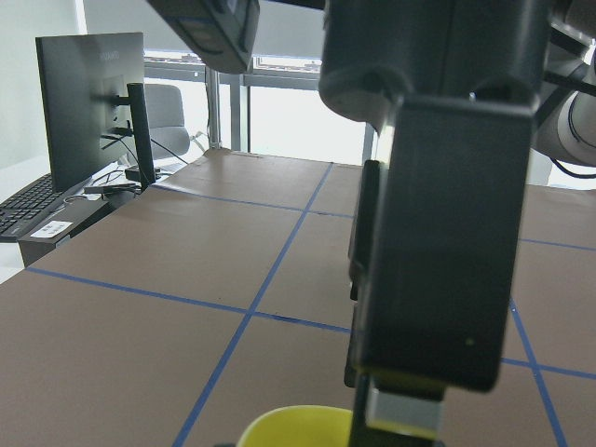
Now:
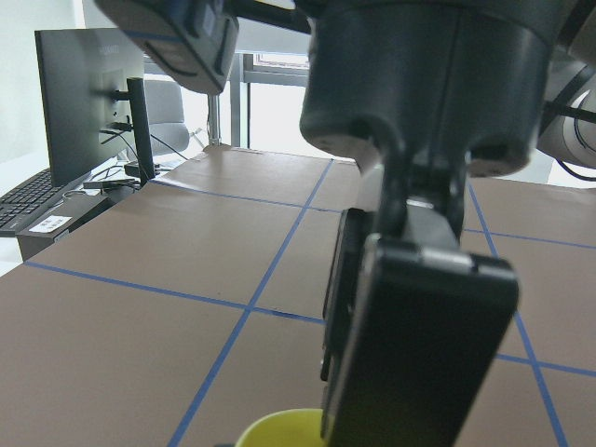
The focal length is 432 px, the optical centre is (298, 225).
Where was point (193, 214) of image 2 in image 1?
[193, 219]
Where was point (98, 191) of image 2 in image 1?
[99, 196]
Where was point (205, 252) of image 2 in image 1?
[206, 257]
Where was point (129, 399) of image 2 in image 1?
[131, 404]
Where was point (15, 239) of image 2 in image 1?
[16, 245]
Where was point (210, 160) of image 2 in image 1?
[211, 164]
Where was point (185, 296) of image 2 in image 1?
[186, 301]
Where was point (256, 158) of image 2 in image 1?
[256, 162]
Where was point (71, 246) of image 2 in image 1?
[72, 252]
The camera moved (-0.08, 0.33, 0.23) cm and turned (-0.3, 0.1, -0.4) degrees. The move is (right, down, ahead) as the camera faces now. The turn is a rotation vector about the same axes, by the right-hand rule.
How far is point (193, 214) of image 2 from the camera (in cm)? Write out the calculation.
Same point in image 1: (193, 219)
Lens distortion: small
Corrected for the turn = (193, 219) rotated by (0.3, -0.1, 0.4) degrees = (192, 216)
Shift in y = 216 - 214 = 2 px, too small to triangulate
Depth ≈ 93.5 cm
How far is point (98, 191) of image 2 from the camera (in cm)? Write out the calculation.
Same point in image 1: (99, 196)
Lens distortion: small
Corrected for the turn = (99, 196) rotated by (0.3, -0.1, 0.4) degrees = (98, 192)
Shift in y = 192 - 191 = 1 px, too small to triangulate
Depth ≈ 112.5 cm
